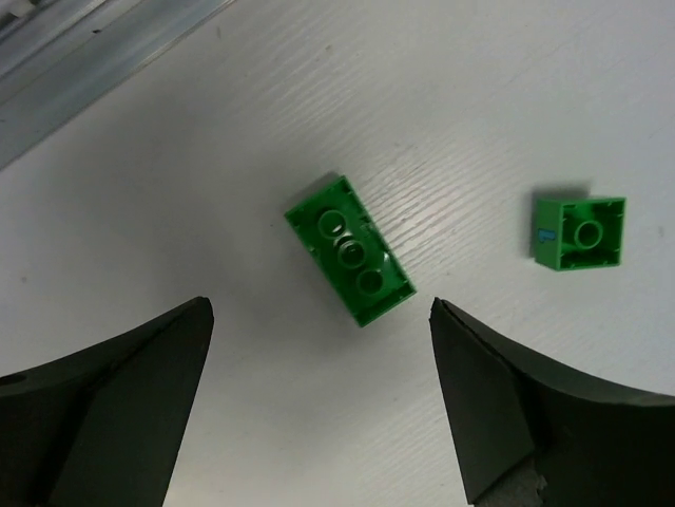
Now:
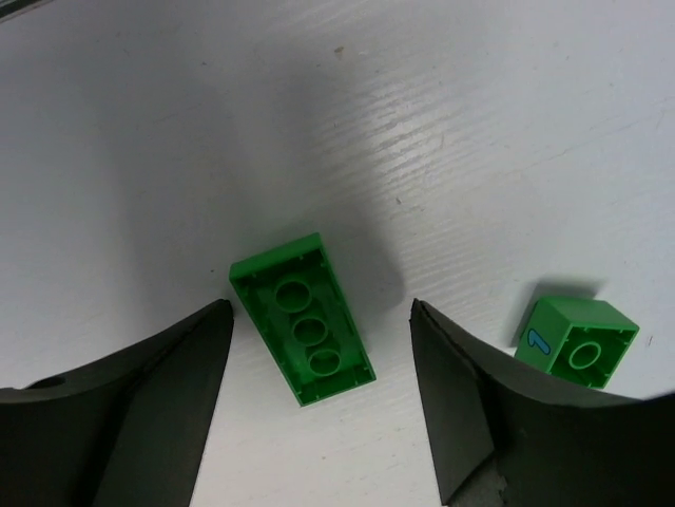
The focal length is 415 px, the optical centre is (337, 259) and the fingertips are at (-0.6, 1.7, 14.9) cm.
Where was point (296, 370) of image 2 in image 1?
[349, 292]
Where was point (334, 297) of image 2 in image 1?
[365, 221]
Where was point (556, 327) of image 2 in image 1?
[554, 215]
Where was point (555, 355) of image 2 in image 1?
[559, 237]
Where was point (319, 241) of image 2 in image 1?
[343, 173]
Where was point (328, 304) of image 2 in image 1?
[362, 227]
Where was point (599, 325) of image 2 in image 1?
[588, 202]
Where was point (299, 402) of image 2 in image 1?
[357, 323]
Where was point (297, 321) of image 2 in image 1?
[341, 247]
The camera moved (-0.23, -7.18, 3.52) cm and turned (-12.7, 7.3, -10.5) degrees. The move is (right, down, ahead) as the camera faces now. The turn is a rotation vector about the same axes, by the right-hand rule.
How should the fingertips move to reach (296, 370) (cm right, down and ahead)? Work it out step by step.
In image 1: (349, 292)
Lens distortion: small
Without the rotation = (349, 292) rotated by (12.7, -7.3, 10.5) degrees = (298, 197)
Disparity in y = 197 - 370 = -173 px
Pixels from centre = 197 - 259 = -62 px
Depth = (focal length × move down - pixels from centre × move ahead) / disparity = (415 × (-7.18) - (-62) × 3.52) / (-173) = (-2979.7 - (-218.24)) / (-173) = -2761.46 / (-173) = 16.0 cm
Right of the camera = (x - centre x) × depth / focal length = (296 - 337) × 16.0 / 415 = -1.6 cm
Down from the camera = (y - centre y) × depth / focal length = (370 - 259) × 16.0 / 415 = 4.3 cm
Offset = (right, down, depth) - fingertips = (-1.6, 4.3, 16.0) - (-0.6, 1.7, 14.9) = (-1.0, 2.6, 1.1) cm
Between the fingers? no
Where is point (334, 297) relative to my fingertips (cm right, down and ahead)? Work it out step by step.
In image 1: (365, 221)
Lens distortion: small
Without the rotation = (365, 221) rotated by (12.7, -7.3, 10.5) degrees = (328, 126)
Disparity in y = 126 - 297 = -171 px
Pixels from centre = 126 - 259 = -133 px
Depth = (focal length × move down - pixels from centre × move ahead) / disparity = (415 × (-7.18) - (-133) × 3.52) / (-171) = (-2979.7 - (-468.16)) / (-171) = -2511.54 / (-171) = 14.7 cm
Right of the camera = (x - centre x) × depth / focal length = (334 - 337) × 14.7 / 415 = -0.1 cm
Down from the camera = (y - centre y) × depth / focal length = (297 - 259) × 14.7 / 415 = 1.3 cm
Offset = (right, down, depth) - fingertips = (-0.1, 1.3, 14.7) - (-0.6, 1.7, 14.9) = (0.5, -0.4, -0.2) cm
Between the fingers? yes
